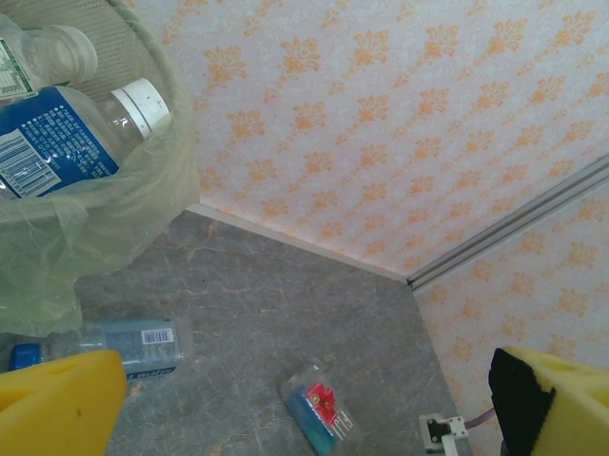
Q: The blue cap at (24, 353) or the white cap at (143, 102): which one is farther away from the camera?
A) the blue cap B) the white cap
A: A
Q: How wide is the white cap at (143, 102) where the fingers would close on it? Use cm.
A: 2.0 centimeters
